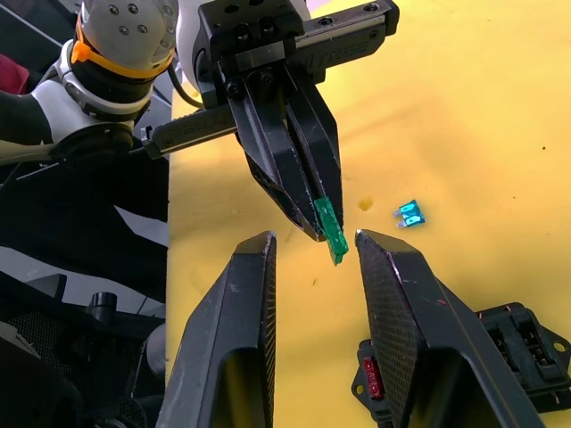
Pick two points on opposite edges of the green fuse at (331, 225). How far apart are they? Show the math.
True span ~ 1.9 cm
Opposite edges: (322, 197), (342, 259)
Apparent span = sqrt((342 - 322)**2 + (259 - 197)**2) = 65 px
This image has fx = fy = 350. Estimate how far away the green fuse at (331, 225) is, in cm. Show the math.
Depth = focal length * true span / apparent span = 350 * 1.9 / 65 = 10.2 cm
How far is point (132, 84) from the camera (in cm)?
24.0
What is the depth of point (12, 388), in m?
0.215
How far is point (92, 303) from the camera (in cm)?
60.7
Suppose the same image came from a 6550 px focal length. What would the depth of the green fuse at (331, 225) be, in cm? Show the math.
Depth = focal length * true span / apparent span = 6550 * 1.9 / 65 = 191.5 cm
